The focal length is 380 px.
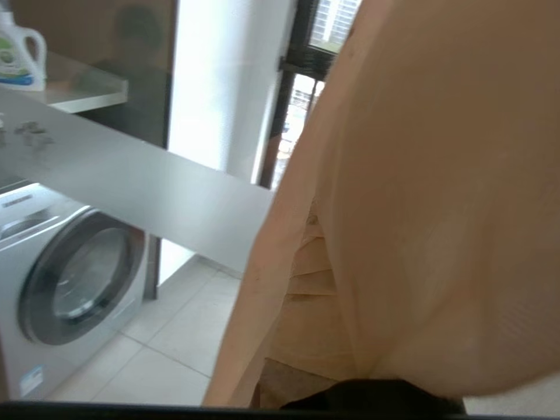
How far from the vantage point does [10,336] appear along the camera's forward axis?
104.9 cm

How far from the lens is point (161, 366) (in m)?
1.466

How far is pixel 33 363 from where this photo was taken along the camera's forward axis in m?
1.162

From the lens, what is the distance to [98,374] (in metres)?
1.405

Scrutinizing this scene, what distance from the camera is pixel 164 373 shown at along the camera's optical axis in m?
1.452

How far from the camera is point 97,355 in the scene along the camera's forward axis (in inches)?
57.14

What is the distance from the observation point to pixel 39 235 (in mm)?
1003

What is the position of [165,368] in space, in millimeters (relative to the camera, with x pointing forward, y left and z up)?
(1465, 431, -603)

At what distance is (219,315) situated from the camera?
5.559ft

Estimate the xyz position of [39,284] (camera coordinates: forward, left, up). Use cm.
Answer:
(104.4, 62.7, -19.7)

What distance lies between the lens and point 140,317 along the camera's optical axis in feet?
5.316

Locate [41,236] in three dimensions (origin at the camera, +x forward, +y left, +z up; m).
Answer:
(1.006, 0.601, -0.067)
